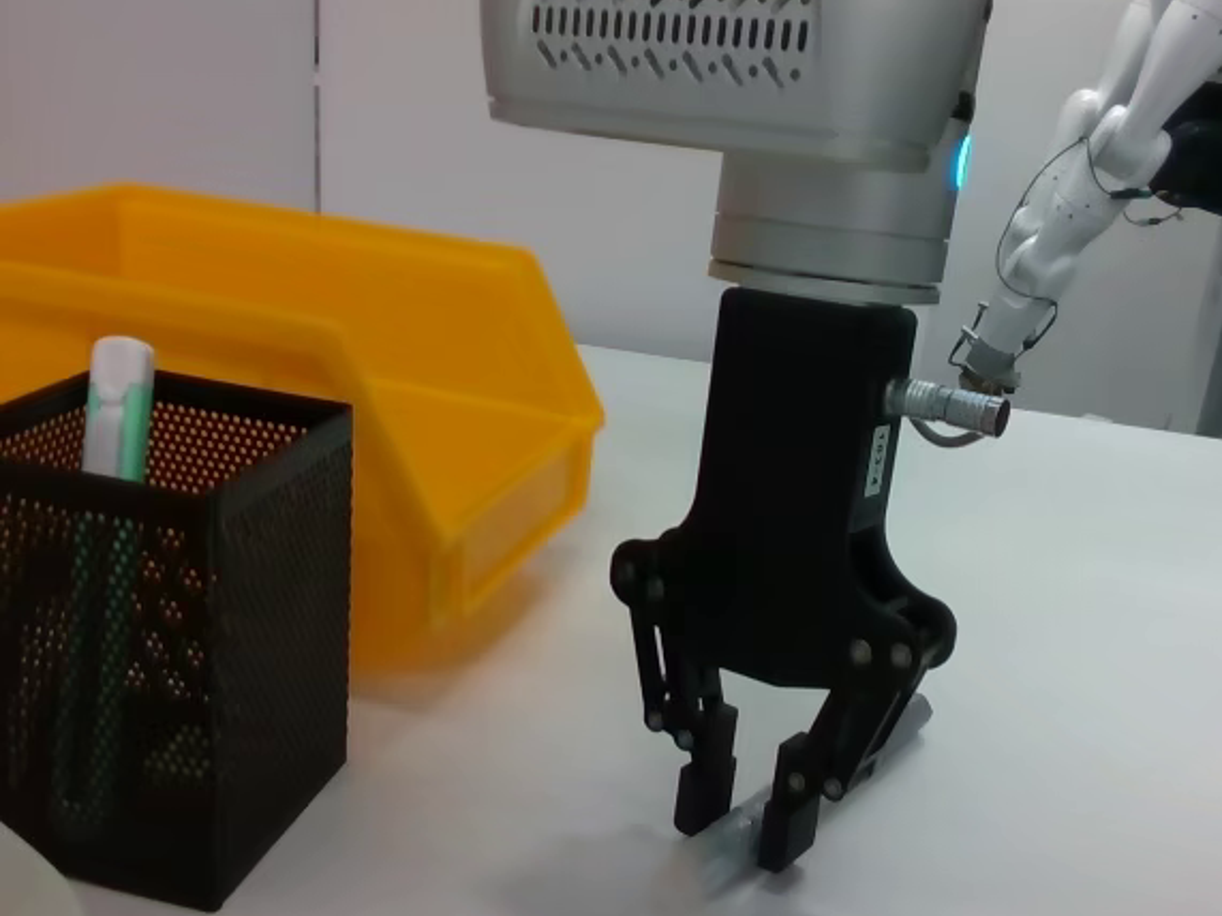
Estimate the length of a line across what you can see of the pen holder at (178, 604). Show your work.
Real size ~ 13.4 cm
Edges: (176, 377), (176, 902)
Size in pixels = 902 - 377 = 525 px
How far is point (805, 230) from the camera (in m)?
0.27
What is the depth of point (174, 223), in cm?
52.6
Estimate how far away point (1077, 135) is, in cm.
205.2
